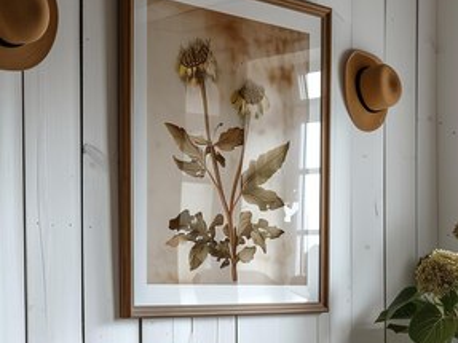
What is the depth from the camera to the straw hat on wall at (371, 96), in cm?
471.1
